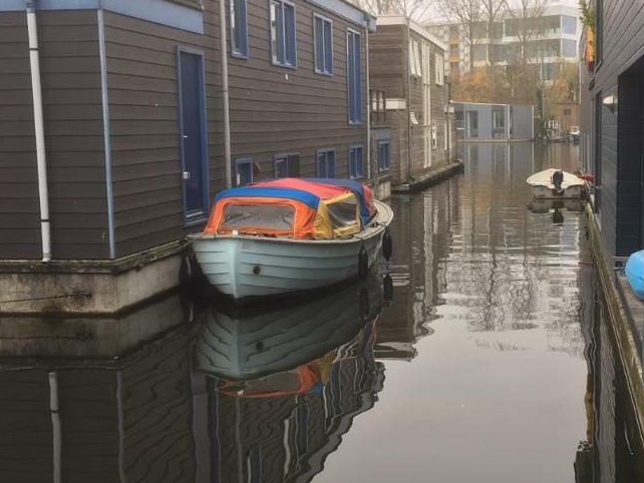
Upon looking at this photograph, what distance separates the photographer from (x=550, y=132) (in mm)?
77444

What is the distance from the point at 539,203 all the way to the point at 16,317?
59.8ft

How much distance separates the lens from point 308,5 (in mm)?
21551

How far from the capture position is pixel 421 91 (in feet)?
127

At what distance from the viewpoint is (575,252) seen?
719 inches

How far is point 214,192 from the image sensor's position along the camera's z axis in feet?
53.1

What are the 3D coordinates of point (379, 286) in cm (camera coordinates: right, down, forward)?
(90, 69, 1524)

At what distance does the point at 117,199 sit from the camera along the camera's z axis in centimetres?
1262

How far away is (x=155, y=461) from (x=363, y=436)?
166 centimetres

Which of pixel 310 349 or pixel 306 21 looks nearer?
pixel 310 349

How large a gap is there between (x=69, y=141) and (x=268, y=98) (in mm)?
6745

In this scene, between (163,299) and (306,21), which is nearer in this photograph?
(163,299)

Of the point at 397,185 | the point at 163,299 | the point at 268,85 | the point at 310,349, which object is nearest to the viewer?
the point at 310,349

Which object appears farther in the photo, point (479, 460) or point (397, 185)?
point (397, 185)

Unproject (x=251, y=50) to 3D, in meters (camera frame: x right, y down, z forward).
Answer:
(-1.25, -3.41, 17.82)

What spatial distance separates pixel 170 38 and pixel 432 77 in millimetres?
28945

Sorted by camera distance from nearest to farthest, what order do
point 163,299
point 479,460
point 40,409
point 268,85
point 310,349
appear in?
point 479,460, point 40,409, point 310,349, point 163,299, point 268,85

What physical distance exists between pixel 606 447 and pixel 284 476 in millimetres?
2459

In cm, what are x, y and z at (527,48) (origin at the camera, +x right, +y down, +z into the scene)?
(1552, -1464, 7370)

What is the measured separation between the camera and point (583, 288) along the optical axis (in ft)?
47.5

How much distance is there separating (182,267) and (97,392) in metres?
4.98

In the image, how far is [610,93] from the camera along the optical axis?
13.8 meters

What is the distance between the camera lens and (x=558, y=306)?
43.2ft
